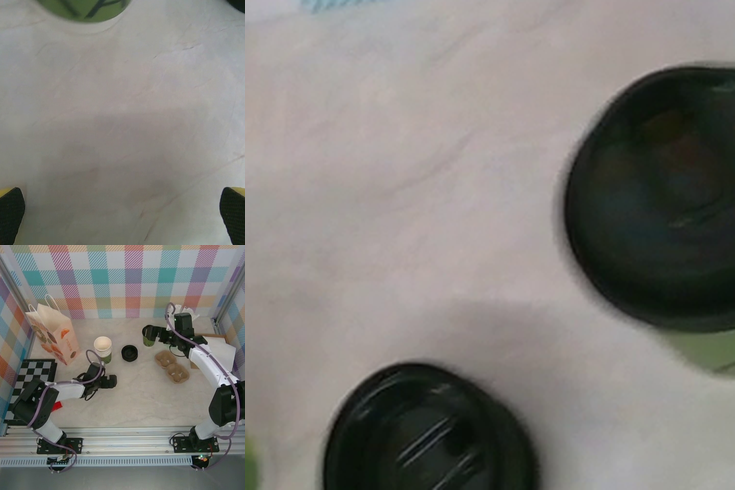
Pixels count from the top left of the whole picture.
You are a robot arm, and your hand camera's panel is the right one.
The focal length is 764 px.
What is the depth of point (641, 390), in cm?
33.0
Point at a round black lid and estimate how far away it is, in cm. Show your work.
Location: (708, 196)
Edges: (707, 66), (707, 332)
Apparent size = 332 - 66 = 266 px
Real size: about 8.2 cm
Distance from the camera = focal length * real size / apparent size = 764 * 8.2 / 266 = 23.6 cm
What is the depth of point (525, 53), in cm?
43.2
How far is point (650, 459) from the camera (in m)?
0.32
